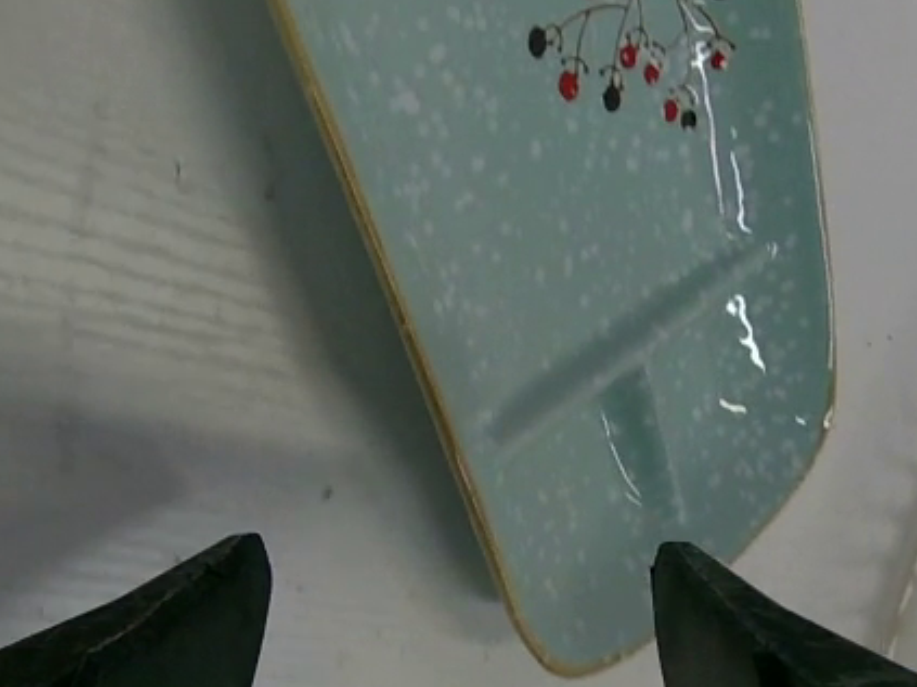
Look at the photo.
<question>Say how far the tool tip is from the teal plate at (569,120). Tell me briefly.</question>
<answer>The teal plate at (569,120) sits 0.10 meters from the gripper's fingertips.</answer>
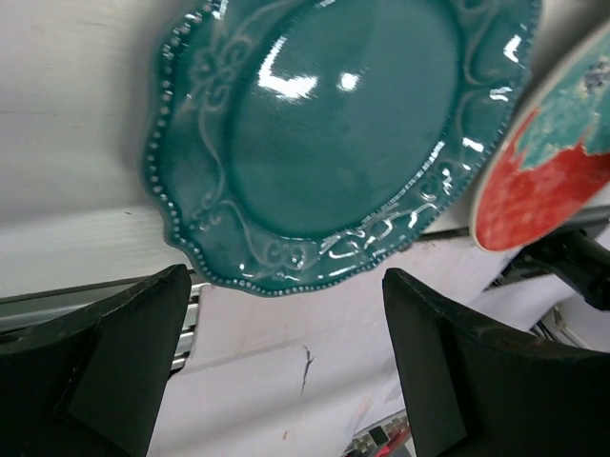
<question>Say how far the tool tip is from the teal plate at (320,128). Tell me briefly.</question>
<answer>The teal plate at (320,128) sits 0.08 meters from the gripper's fingertips.</answer>
